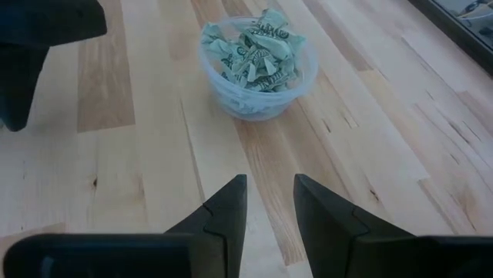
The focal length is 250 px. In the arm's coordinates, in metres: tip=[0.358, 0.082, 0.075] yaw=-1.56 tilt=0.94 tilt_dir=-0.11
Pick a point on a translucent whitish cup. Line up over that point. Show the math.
Translucent whitish cup: at (252, 105)
Where the gripper would land: (240, 232)
Error right in the picture ≈ 0.003 m
Error up in the picture ≈ 0.092 m
Picture right, in the arm's axes = (cos(yaw), sin(yaw)) = (cos(-1.56), sin(-1.56)) = (0.011, -1.000)
Picture up, in the arm's axes = (-sin(yaw), cos(yaw)) = (1.000, 0.011)
Move = error right × picture right + error up × picture up = 0.003 × (0.011, -1.000) + 0.092 × (1.000, 0.011) = (0.092, -0.002) m
New position = tip + move = (0.358, 0.082) + (0.092, -0.002) = (0.450, 0.080) m
Length of the move = √(0.092² + (-0.002)²) = 0.092 m
Lined up to begin with (within 0.02 m)? 0.092 ≥ 0.02, so no
